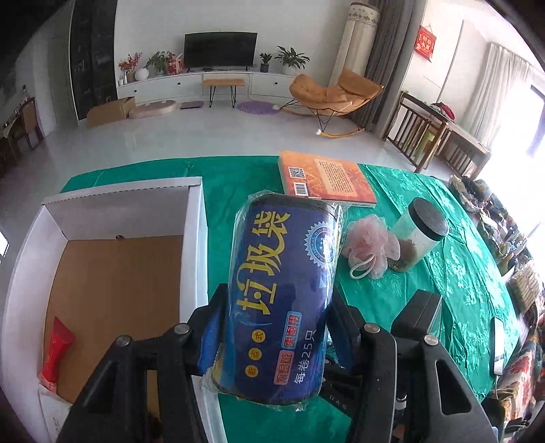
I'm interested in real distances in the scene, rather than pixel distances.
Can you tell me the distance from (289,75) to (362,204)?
2.54m

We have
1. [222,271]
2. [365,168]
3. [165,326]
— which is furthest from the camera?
[365,168]

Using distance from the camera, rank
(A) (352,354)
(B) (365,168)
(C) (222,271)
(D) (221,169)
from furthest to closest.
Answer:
(B) (365,168), (D) (221,169), (C) (222,271), (A) (352,354)

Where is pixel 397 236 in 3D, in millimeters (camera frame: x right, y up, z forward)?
(208, -5, 316)

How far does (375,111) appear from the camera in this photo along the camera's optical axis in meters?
2.01

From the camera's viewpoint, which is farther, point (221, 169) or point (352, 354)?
point (221, 169)

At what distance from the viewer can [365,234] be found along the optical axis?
0.29 metres

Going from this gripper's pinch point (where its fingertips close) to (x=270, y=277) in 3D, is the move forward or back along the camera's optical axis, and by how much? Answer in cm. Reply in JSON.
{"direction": "back", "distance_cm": 3.7}

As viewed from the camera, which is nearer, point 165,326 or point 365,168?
point 165,326

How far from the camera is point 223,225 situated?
13.40 inches

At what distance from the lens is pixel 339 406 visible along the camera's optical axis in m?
0.13

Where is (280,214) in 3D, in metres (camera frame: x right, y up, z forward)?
(0.002, 0.009, 0.101)

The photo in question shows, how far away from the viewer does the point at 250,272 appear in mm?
95

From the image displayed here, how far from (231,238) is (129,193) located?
17.1cm

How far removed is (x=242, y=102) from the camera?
7.098ft

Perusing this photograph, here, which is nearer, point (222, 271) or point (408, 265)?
point (222, 271)

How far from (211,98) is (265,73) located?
719mm

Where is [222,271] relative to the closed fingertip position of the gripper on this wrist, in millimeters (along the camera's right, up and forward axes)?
(-75, -19, 159)

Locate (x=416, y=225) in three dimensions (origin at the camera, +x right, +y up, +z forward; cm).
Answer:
(21.7, 1.3, 27.2)

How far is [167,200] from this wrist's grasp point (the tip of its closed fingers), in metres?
0.20

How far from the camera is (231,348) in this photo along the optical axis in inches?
3.45

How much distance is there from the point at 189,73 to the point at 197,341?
107.53 inches

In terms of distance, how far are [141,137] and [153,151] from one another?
36.1 centimetres

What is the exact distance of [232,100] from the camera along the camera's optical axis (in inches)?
81.45

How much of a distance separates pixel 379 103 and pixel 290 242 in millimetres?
2692

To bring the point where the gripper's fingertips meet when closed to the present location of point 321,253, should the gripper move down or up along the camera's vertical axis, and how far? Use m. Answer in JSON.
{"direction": "up", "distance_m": 0.025}

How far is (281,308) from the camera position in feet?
0.29
